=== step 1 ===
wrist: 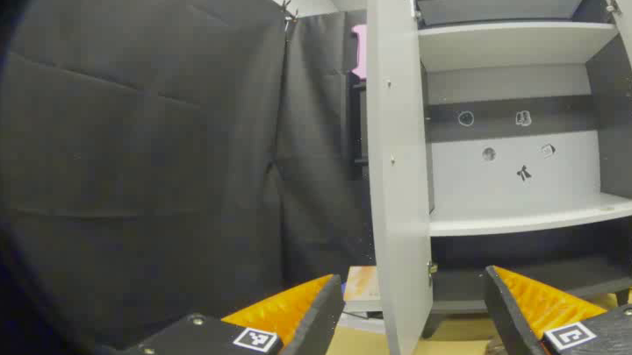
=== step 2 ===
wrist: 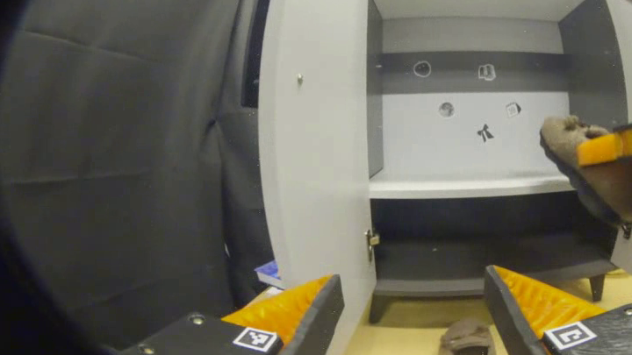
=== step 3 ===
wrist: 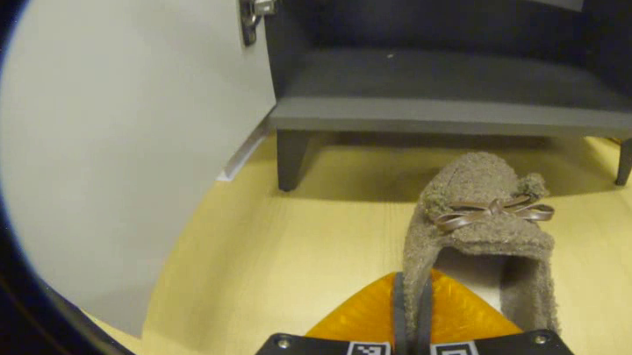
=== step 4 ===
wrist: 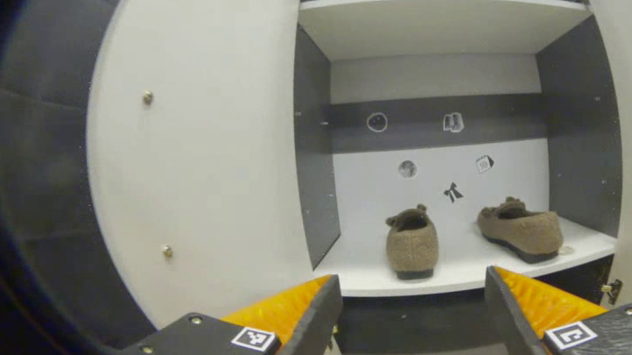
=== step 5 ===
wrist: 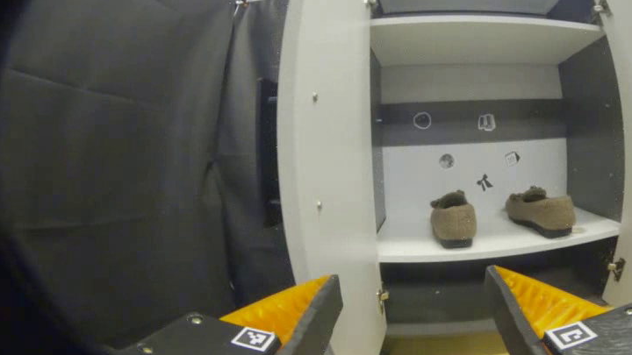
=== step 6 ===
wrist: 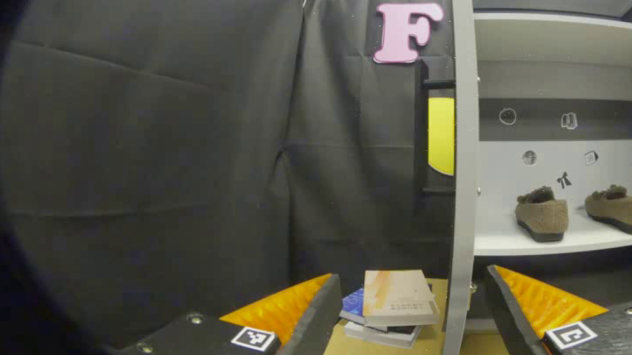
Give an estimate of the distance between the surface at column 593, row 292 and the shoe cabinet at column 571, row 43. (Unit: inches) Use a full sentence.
As the crow flies, the surface at column 593, row 292 to the shoe cabinet at column 571, row 43 is 24.8 in.
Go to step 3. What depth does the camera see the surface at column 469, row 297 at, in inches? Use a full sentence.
By my estimate, the surface at column 469, row 297 is 4.2 in from the camera.
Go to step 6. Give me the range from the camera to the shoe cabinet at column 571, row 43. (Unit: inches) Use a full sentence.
By my estimate, the shoe cabinet at column 571, row 43 is 13.8 in from the camera.
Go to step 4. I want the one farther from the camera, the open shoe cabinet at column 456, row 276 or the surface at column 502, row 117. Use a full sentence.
From the camera's viewpoint, the farther of the open shoe cabinet at column 456, row 276 and the surface at column 502, row 117 is the surface at column 502, row 117.
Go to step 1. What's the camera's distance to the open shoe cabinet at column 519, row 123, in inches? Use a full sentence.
Looking through the camera, the open shoe cabinet at column 519, row 123 is about 23.9 in away.
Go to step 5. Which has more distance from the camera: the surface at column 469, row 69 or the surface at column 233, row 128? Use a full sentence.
In terms of distance to the camera, between the surface at column 233, row 128 and the surface at column 469, row 69 the larger belongs to the surface at column 233, row 128.
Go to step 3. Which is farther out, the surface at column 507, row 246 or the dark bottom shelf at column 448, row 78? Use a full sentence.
Of the surface at column 507, row 246 and the dark bottom shelf at column 448, row 78, the one with the larger depth is the dark bottom shelf at column 448, row 78.
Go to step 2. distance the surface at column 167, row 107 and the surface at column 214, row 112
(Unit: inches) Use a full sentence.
The segment joining the surface at column 167, row 107 and the surface at column 214, row 112 has a length of 9.8 in.
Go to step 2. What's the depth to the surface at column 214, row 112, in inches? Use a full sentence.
The surface at column 214, row 112 is at a depth of 44.1 in.
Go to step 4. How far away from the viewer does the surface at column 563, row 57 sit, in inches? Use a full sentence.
The surface at column 563, row 57 lies at roughly 13.3 in from the camera.
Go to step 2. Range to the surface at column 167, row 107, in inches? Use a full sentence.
The picture puts the surface at column 167, row 107 at a depth of 35.6 in.
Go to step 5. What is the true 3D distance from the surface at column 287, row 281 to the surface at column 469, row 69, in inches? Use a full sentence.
The distance of the surface at column 287, row 281 from the surface at column 469, row 69 is about 44.3 in.
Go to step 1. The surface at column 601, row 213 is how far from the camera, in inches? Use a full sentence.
Along the camera's viewing axis, the surface at column 601, row 213 is 12.2 in out.
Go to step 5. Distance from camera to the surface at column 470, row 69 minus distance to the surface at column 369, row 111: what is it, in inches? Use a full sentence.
The distance from the camera to the surface at column 470, row 69 exceeds that to the surface at column 369, row 111 by 5.8 in.
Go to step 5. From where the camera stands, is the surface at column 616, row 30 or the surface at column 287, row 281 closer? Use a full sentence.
When the surface at column 616, row 30 and the surface at column 287, row 281 are compared by distance to the camera, the closer is the surface at column 616, row 30.
